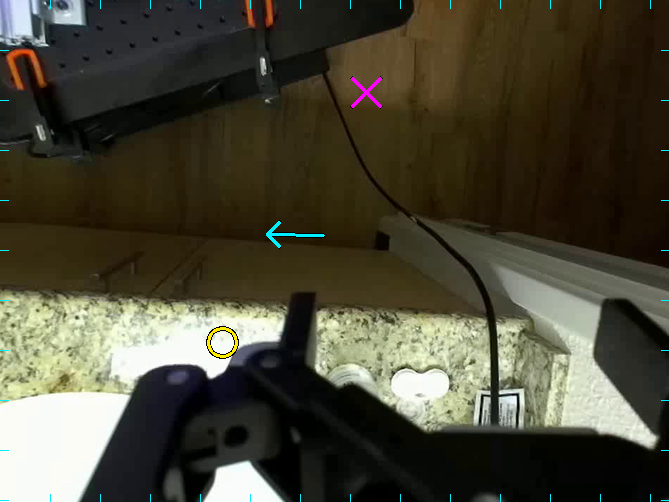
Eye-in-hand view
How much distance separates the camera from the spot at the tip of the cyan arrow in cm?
~139 centimetres.
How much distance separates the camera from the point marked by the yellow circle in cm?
~52 centimetres.
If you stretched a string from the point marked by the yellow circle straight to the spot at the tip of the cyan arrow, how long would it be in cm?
~89 centimetres.
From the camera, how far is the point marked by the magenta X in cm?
~136 centimetres.
